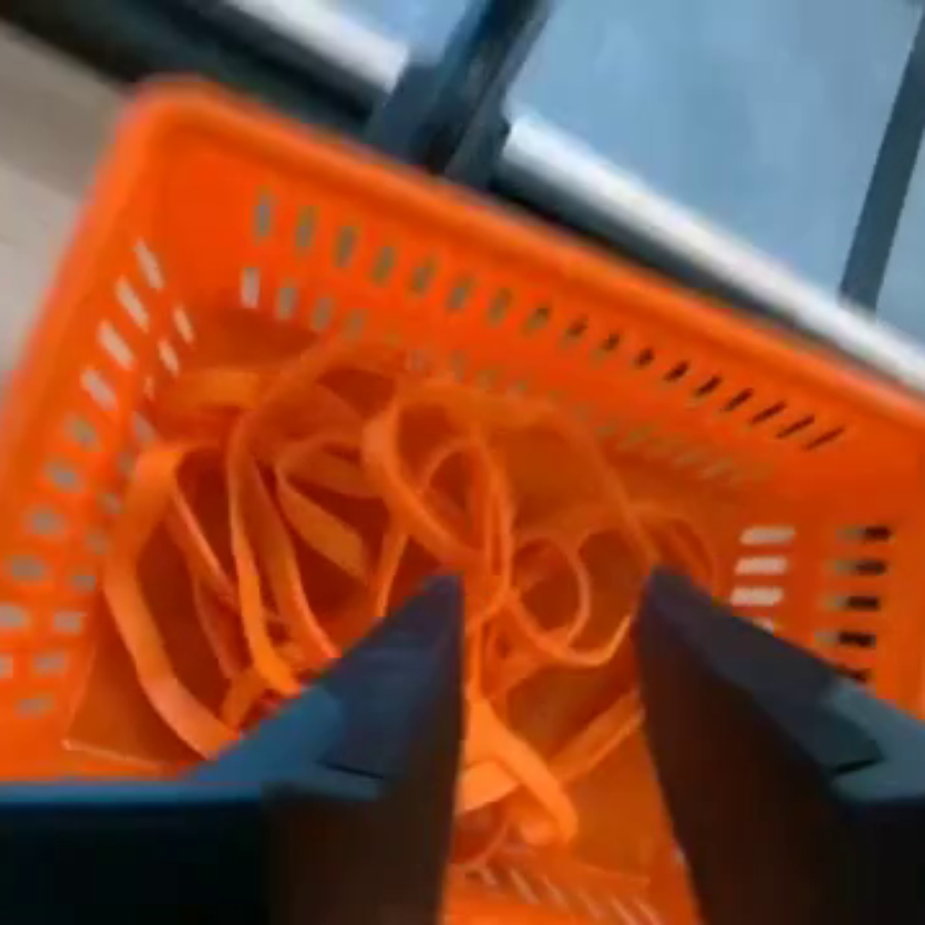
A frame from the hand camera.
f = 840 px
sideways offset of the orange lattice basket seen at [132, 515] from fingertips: Left: 70 mm.
